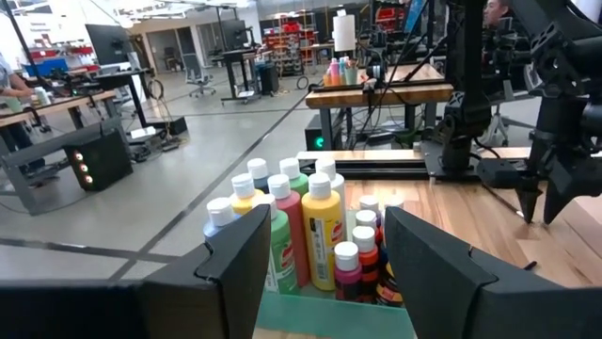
The depth of the bottles at (301, 226) is thirty-nine centimetres.
From the lens, the spot at pixel (15, 98) is about two hundred forty-three centimetres away.
Of the spot at pixel (555, 55) and the spot at pixel (471, 319), the more distant from the viewpoint is the spot at pixel (555, 55).
The Euclidean distance from the bottles at (301, 226) to the spot at pixel (471, 319) measures thirty-three centimetres.
From the lens, the spot at pixel (62, 166) is about two hundred eighty-one centimetres away.
The camera is separated from the spot at pixel (328, 139) by one hundred seventy-nine centimetres.
Seen from the camera, the spot at pixel (38, 35) lies at a depth of three hundred eighty-eight centimetres.
